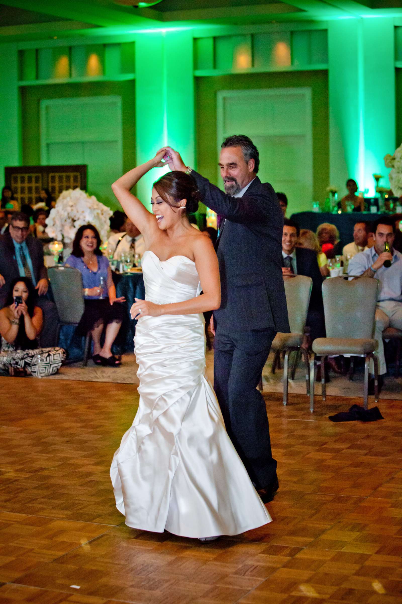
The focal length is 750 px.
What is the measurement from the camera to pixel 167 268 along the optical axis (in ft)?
9.88

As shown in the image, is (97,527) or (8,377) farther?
(8,377)

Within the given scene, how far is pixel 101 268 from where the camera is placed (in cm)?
720

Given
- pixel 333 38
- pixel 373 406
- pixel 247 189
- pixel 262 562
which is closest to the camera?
pixel 262 562

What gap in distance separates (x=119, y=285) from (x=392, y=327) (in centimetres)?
278

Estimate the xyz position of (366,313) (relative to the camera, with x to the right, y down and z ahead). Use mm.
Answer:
(1198, 86, 5406)

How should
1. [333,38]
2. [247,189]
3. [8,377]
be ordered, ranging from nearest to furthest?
[247,189]
[8,377]
[333,38]

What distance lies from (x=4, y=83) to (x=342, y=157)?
7.50m

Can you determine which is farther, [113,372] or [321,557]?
[113,372]

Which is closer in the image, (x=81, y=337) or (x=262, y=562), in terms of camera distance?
(x=262, y=562)

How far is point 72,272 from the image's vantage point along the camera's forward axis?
689cm

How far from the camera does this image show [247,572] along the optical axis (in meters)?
2.66

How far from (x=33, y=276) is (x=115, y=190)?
424 cm

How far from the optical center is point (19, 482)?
374 centimetres

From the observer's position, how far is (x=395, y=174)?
4707 millimetres

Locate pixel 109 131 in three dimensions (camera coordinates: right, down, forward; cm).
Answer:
(-194, -361, 1591)

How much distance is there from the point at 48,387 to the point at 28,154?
11380mm

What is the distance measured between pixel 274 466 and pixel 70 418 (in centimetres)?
206

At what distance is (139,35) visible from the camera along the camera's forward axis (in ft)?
49.5

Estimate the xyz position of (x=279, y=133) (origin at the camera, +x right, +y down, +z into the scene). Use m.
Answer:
(1.56, -3.36, 14.95)

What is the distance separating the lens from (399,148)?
468cm

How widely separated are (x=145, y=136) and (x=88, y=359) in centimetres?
887

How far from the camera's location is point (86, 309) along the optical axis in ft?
23.2
